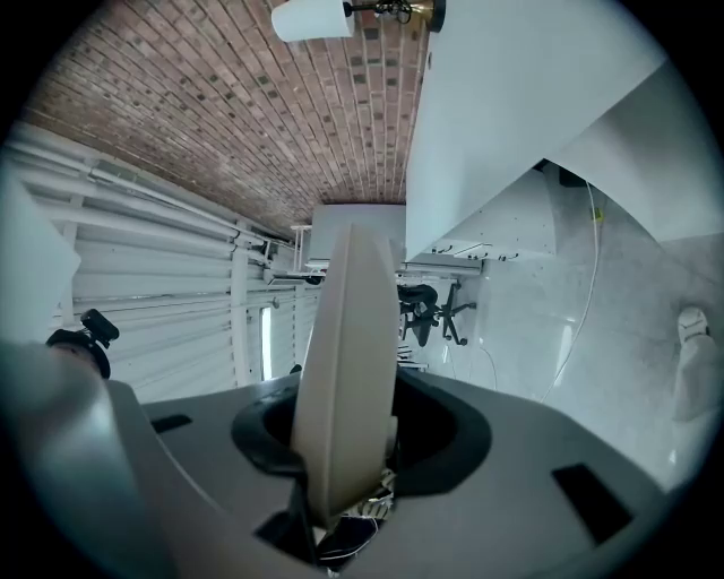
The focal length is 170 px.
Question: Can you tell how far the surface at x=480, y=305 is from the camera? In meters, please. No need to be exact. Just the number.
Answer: 1.27

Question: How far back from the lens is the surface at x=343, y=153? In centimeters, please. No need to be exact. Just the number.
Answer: 81

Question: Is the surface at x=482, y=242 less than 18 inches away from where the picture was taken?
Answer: nope

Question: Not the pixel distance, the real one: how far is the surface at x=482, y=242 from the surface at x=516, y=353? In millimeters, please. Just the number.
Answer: 778

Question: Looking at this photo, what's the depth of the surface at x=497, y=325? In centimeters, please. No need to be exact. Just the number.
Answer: 103

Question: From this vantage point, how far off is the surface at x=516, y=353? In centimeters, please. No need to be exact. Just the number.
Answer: 80

